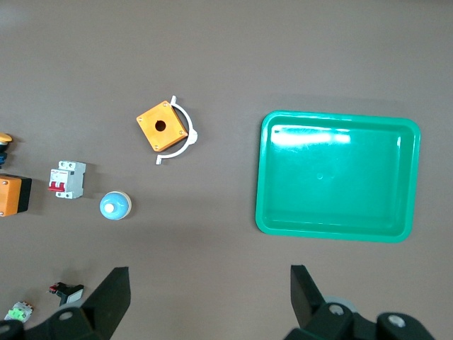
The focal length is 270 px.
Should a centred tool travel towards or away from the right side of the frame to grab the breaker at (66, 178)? away from
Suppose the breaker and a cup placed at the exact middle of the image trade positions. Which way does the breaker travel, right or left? right
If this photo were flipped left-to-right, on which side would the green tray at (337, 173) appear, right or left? left
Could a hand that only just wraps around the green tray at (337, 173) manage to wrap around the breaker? yes
